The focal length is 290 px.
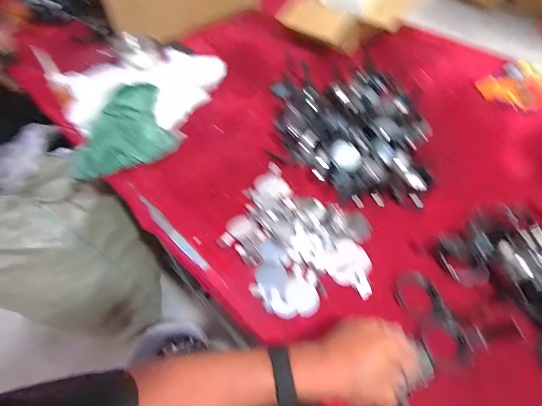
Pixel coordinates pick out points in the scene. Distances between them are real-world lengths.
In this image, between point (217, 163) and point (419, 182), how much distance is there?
48.9cm

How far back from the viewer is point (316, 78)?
955mm

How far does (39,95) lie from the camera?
1260mm

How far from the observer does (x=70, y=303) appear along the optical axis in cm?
88.7

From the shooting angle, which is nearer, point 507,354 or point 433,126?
point 507,354

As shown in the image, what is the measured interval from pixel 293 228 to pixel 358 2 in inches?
42.42

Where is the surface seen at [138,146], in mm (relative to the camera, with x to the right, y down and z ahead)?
(-328, -139, 720)

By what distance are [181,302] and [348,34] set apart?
1.162 m

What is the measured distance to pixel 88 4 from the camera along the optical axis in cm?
155.5

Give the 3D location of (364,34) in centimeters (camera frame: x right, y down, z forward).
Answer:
(32.8, -59.0, 102.3)

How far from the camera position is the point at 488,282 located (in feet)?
1.740

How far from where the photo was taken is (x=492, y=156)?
816 mm

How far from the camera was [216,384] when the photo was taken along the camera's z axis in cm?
35.5

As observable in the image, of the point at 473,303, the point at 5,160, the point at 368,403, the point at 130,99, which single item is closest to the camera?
the point at 368,403

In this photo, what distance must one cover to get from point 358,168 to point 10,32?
1558 mm

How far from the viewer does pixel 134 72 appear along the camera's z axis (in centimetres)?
102.0

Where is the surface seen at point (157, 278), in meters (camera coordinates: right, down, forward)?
(-0.421, 0.279, 1.087)

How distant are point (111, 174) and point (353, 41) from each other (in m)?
0.921

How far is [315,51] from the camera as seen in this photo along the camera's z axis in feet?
3.191

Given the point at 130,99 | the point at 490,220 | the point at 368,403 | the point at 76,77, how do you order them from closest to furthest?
1. the point at 368,403
2. the point at 490,220
3. the point at 130,99
4. the point at 76,77

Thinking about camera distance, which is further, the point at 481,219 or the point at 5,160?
the point at 5,160

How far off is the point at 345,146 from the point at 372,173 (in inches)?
3.60

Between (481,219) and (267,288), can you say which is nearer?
(267,288)
